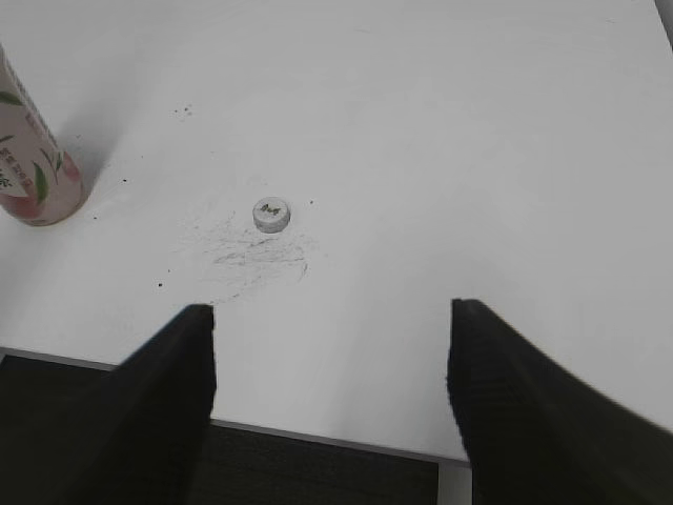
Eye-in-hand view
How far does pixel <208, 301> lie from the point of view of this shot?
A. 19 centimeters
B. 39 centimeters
B
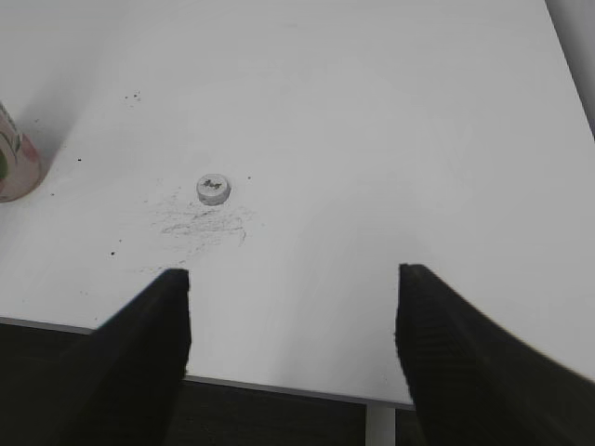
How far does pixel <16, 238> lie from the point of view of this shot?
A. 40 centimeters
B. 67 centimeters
A
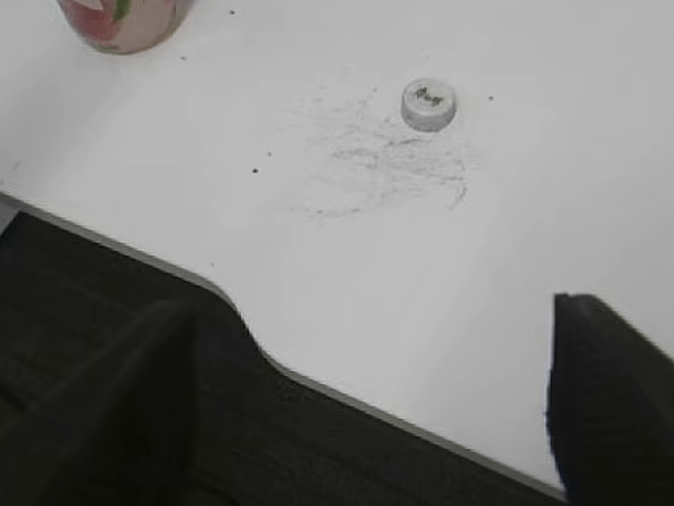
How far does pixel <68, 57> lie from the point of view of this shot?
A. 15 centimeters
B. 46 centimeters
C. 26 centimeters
B
